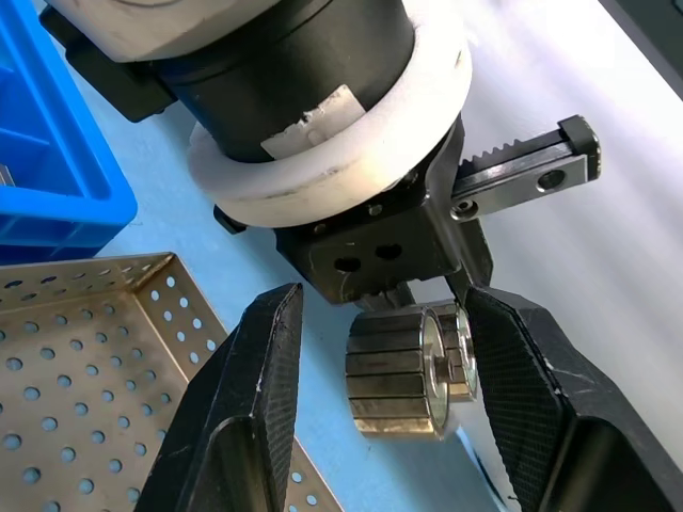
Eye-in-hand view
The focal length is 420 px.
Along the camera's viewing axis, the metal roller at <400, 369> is 12.1 cm out.
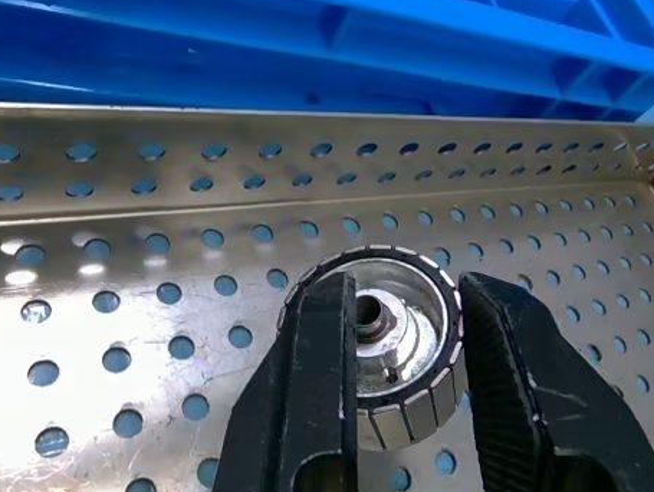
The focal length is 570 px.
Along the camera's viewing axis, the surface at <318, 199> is 17.1 cm out.
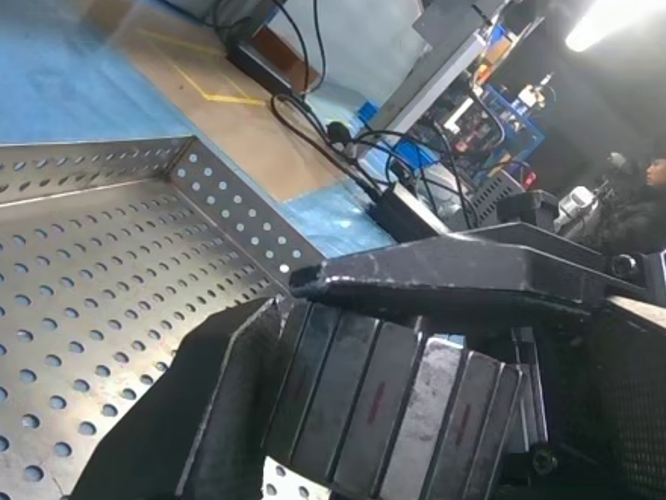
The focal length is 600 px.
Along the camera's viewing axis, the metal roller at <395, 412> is 8.3 cm out.
